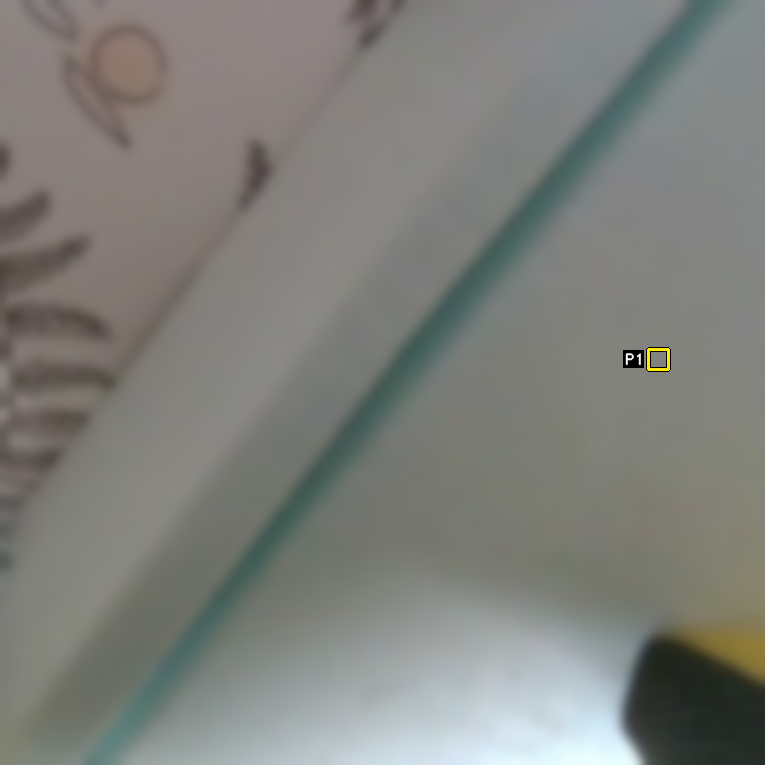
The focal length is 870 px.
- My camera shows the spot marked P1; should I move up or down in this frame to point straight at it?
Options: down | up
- up
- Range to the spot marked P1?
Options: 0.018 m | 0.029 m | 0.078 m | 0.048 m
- 0.078 m
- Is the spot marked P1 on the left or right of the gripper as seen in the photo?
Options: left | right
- right
